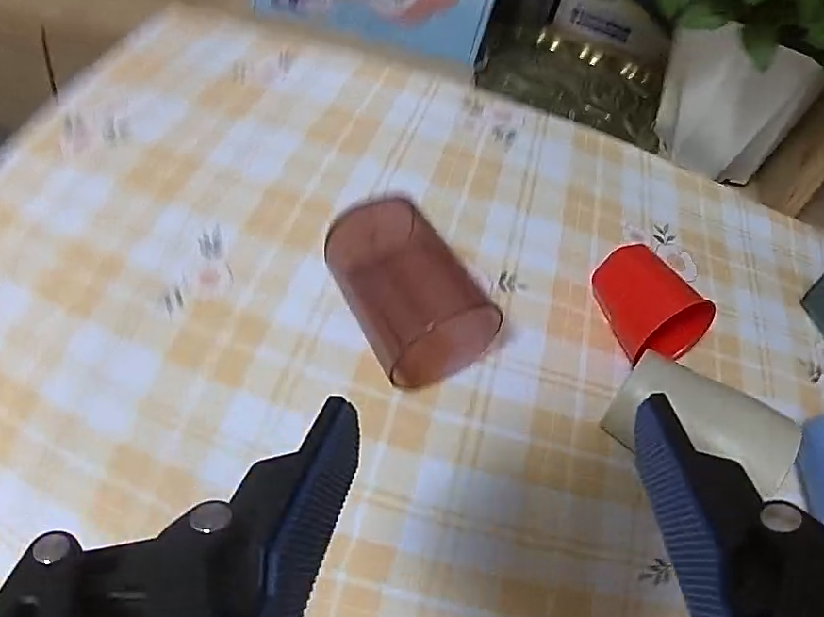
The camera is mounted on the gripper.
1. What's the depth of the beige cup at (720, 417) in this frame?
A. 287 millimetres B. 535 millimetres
A.
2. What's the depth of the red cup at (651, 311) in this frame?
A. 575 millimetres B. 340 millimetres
B.
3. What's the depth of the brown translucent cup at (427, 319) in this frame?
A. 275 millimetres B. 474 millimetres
A.
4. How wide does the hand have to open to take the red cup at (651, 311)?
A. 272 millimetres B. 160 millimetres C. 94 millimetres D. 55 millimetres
D.
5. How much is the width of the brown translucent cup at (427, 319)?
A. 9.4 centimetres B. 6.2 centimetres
B.
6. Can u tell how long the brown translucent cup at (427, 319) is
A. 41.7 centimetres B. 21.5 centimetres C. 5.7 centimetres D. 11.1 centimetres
D.
